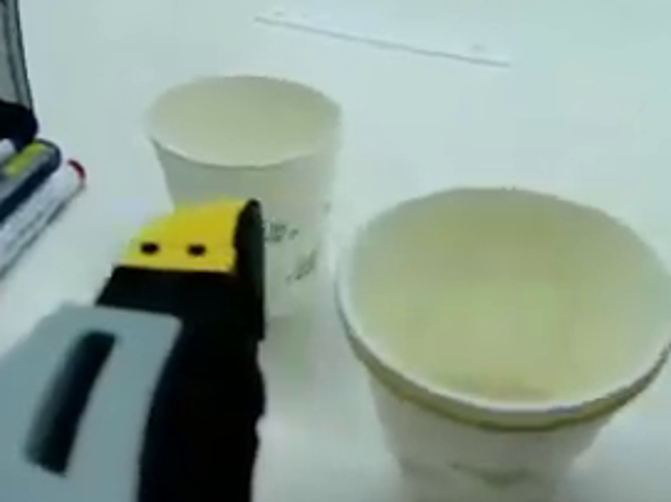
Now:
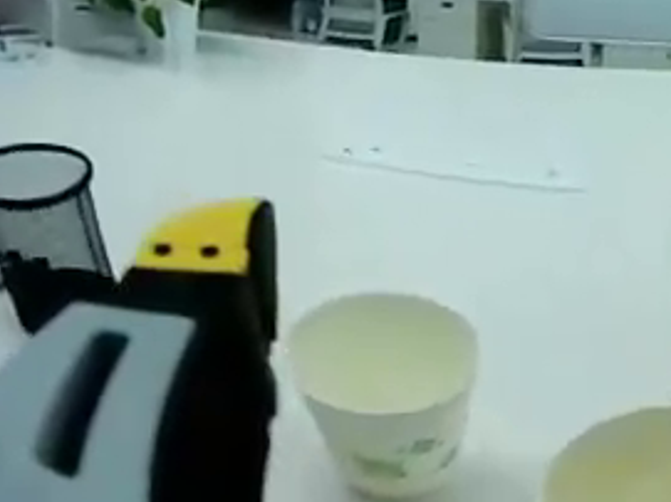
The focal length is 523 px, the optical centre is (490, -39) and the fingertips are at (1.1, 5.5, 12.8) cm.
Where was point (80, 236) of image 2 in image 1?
[1, 48]
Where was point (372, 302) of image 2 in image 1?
[252, 85]
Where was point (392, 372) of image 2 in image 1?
[250, 136]
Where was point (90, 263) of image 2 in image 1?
[11, 87]
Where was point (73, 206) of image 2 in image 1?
out of view
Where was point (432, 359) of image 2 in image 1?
[293, 131]
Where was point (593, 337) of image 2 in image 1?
[498, 188]
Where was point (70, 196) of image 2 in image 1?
out of view
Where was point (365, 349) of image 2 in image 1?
[231, 119]
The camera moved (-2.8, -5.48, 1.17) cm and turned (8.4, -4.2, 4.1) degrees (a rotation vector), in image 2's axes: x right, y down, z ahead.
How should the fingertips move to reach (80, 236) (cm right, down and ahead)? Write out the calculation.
Same point in image 1: (1, 48)
Lens distortion: too large to triangulate
Estimated depth ≈ 18.6 cm
Right of the camera ≈ -22.1 cm
Down from the camera ≈ 14.9 cm
From the fingertips = (right, down, depth) - fingertips = (-22.1, 14.9, 18.6) - (1.1, 5.5, 12.8) = (-23.2, 9.4, 5.8) cm
If I closed now, would that point be between the fingertips? no
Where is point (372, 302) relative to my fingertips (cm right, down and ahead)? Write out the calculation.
Same point in image 1: (252, 85)
Lens distortion: too large to triangulate
Estimated depth ≈ 17.5 cm
Right of the camera ≈ -4.8 cm
Down from the camera ≈ 13.9 cm
From the fingertips = (right, down, depth) - fingertips = (-4.8, 13.9, 17.5) - (1.1, 5.5, 12.8) = (-5.9, 8.4, 4.7) cm
If I closed now, would that point be between the fingertips? no
